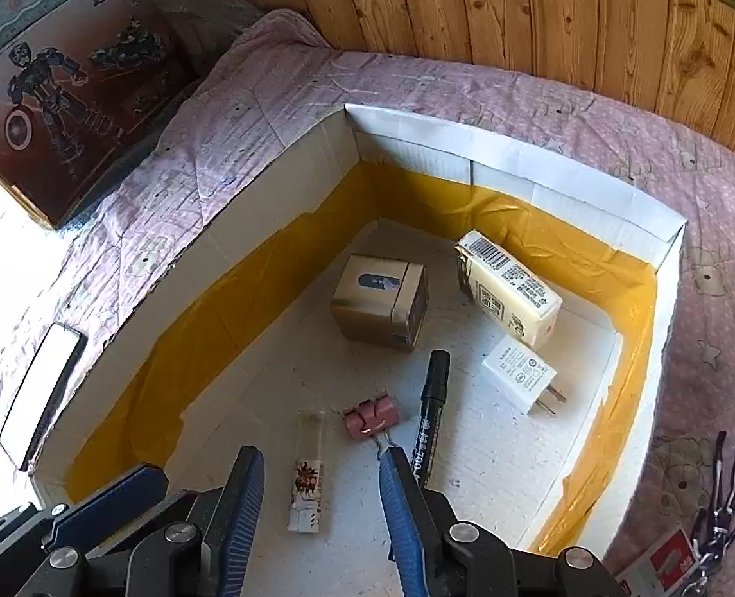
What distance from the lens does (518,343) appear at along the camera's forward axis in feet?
0.770

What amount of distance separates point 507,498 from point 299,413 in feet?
0.481

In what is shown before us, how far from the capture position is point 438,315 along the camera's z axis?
0.916 ft

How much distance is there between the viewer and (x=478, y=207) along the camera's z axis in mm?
248

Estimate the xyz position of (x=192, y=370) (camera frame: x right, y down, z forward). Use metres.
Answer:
(-0.108, 0.043, 0.224)

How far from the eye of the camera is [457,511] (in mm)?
204

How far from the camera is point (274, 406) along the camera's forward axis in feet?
0.863

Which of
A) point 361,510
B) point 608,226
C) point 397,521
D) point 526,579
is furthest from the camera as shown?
point 361,510

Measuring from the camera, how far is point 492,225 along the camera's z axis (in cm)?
25.3

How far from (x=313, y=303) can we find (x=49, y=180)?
545 mm

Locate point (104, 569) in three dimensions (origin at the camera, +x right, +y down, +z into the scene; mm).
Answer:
(-54, 55, 54)

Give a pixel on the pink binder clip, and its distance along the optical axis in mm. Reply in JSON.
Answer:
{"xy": [371, 415], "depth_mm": 239}

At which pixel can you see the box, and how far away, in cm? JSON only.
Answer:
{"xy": [513, 158], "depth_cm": 19.9}

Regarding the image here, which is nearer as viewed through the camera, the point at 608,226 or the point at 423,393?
the point at 608,226

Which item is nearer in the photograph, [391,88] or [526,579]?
[526,579]

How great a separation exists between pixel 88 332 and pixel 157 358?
0.784 feet

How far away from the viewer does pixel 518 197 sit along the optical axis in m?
0.220

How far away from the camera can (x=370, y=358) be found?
0.270 metres

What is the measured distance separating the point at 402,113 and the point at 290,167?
0.250ft
